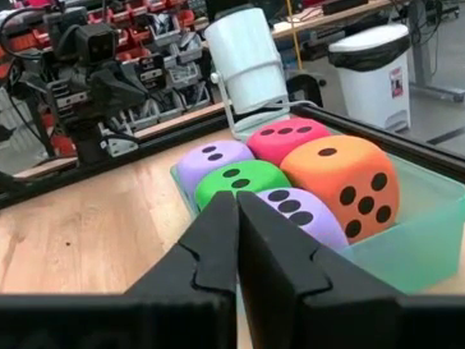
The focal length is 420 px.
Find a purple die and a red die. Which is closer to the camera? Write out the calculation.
Purple die: at (294, 201), depth ≈ 29.1 cm
Red die: at (276, 139), depth ≈ 43.4 cm
Compare the depths: 29.1 < 43.4
Answer: purple die
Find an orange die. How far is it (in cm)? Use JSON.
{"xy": [339, 166], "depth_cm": 34.4}
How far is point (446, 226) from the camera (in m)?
0.292
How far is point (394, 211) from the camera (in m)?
0.362
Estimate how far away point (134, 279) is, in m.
0.419
